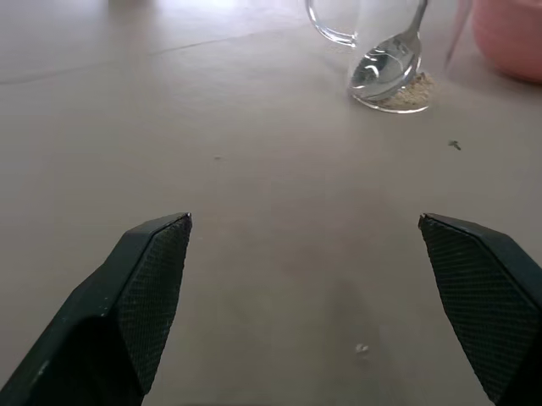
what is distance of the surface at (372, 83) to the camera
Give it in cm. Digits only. 21.9
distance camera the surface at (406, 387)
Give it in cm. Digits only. 9.4
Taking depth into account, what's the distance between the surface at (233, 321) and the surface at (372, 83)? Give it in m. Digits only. 0.180
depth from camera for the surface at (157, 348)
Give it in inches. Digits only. 2.8
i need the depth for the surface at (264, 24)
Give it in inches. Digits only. 11.9
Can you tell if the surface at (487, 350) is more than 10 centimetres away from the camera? No
